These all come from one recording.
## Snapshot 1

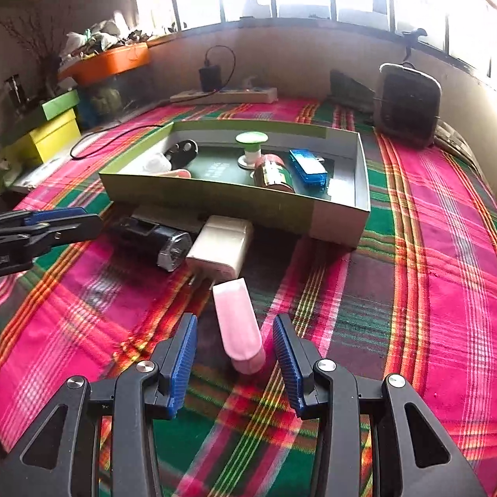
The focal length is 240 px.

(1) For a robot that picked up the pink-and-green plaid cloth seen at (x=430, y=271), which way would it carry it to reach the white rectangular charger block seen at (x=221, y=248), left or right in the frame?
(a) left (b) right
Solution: a
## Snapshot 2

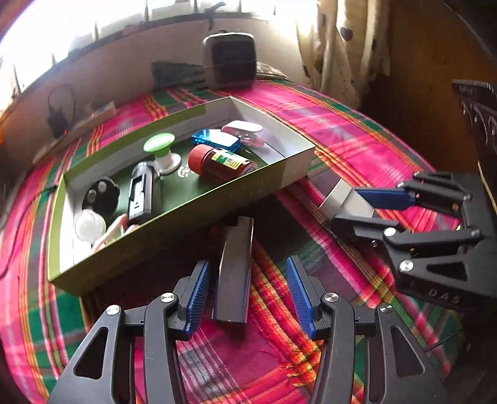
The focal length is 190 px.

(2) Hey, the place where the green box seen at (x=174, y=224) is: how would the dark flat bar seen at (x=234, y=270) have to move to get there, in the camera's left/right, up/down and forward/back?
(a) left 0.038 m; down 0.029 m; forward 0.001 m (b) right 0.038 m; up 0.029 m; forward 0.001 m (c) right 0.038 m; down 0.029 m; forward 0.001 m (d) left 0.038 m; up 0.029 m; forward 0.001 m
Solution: d
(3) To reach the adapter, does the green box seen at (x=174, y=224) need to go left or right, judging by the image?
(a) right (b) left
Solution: a
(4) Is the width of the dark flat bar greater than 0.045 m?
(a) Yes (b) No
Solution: b
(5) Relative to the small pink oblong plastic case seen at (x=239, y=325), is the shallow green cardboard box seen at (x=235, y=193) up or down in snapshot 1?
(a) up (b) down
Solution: a
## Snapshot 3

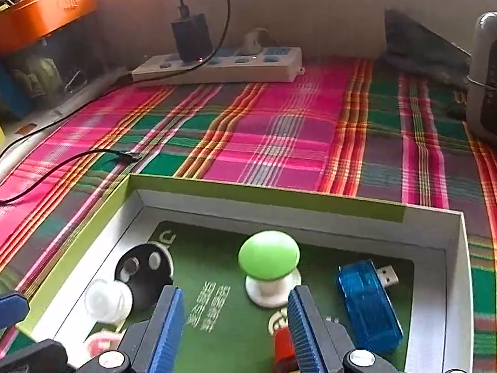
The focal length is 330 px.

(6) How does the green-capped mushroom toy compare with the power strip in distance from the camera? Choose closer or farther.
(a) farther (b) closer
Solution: b
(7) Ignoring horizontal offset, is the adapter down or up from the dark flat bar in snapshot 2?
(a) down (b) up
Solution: b
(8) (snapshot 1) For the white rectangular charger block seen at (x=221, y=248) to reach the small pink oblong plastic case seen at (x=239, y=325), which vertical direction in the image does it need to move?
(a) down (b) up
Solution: a
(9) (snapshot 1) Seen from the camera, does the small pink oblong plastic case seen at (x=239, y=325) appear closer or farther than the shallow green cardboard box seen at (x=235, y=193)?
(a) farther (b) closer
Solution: b
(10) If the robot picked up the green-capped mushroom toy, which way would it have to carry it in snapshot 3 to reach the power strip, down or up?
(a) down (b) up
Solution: b
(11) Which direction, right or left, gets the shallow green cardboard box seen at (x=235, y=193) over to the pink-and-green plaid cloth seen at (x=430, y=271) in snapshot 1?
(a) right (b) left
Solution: a
